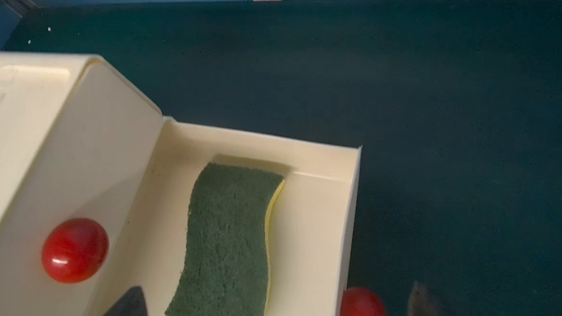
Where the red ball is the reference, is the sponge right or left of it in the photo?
Right.
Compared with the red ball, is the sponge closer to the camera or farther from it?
Farther.
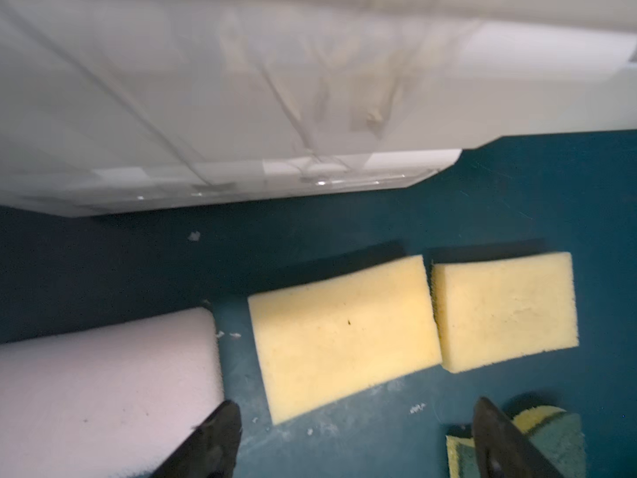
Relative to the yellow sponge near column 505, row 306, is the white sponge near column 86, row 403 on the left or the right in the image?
Left.
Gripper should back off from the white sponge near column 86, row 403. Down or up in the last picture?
Up.
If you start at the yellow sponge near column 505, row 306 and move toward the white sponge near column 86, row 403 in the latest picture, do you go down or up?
Down.
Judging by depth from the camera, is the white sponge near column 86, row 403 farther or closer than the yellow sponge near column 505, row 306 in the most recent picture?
Closer.
